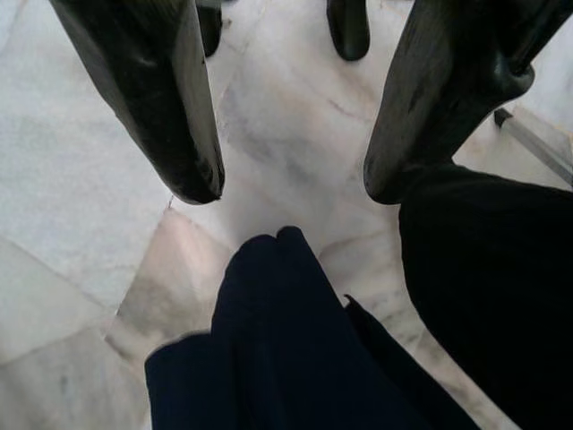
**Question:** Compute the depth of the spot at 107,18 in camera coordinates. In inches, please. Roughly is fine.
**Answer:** 4 in

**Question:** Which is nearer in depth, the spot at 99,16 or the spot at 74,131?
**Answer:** the spot at 99,16

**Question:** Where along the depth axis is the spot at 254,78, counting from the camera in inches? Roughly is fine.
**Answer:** 24 in

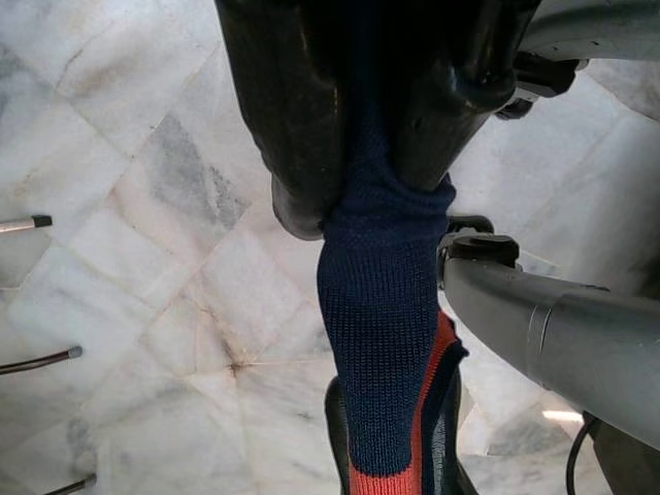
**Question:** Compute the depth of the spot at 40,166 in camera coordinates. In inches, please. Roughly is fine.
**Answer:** 34 in

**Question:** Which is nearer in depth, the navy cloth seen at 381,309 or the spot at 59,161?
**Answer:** the navy cloth seen at 381,309

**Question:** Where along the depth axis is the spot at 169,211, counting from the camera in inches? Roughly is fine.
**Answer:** 34 in

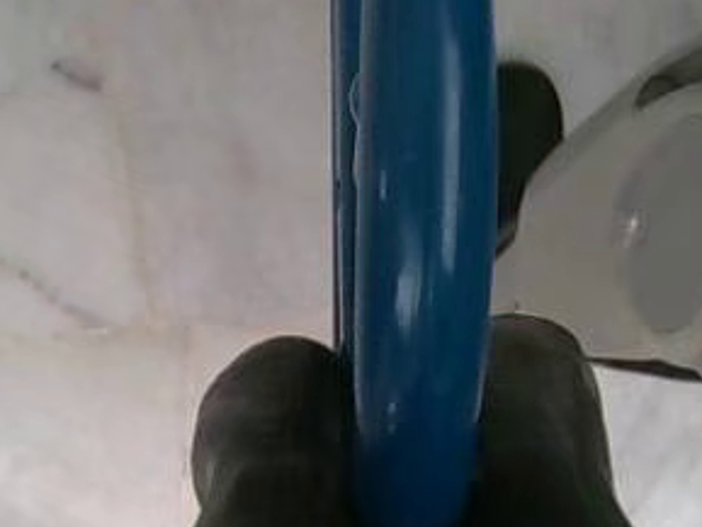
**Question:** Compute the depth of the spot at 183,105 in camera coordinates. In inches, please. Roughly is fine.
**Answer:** 23 in

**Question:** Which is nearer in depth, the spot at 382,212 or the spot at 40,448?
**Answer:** the spot at 382,212

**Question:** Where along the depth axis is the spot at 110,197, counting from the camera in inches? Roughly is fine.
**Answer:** 23 in

